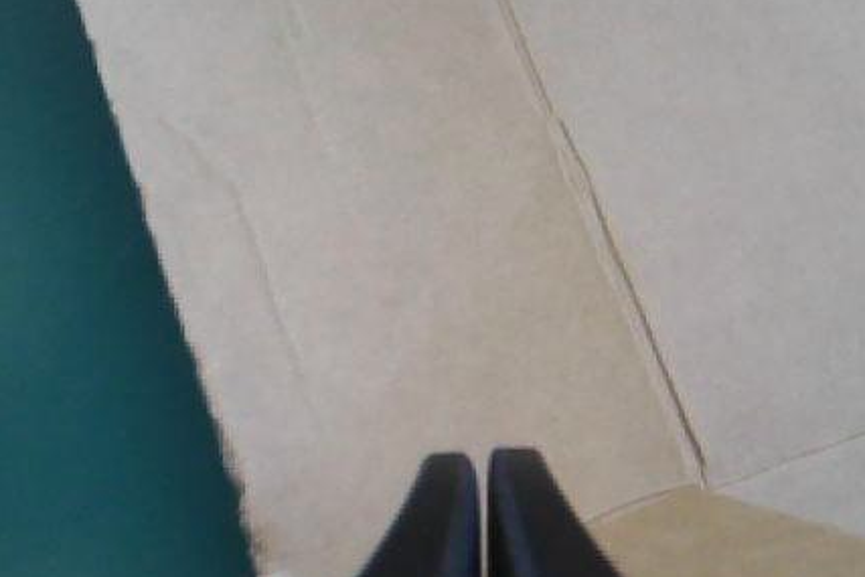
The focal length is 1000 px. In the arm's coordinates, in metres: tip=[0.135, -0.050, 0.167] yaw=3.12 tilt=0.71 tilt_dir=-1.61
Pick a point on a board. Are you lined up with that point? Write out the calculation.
Board: pixel (444, 130)
Going straight down, the gripper lands at: (479, 564)
Offset right in the picture ~ -0.006 m
Offset up in the picture ~ 0.089 m
Picture right, in the arm's axes = (cos(yaw), sin(yaw)) = (cos(3.12), sin(3.12)) = (-1.000, 0.022)
Picture up, in the arm's axes = (-sin(yaw), cos(yaw)) = (-0.022, -1.000)
Move = offset right * picture right + offset up * picture up = -0.006 * (-1.000, 0.022) + 0.089 * (-0.022, -1.000) = (0.004, -0.089) m
Goal = tip + move = (0.135, -0.050) + (0.004, -0.089) = (0.139, -0.139) m
Length of the move = sqrt(0.004**2 + (-0.089)**2) = 0.089 m
Lined up (within 0.02 m)? 0.089 >= 0.02, so no
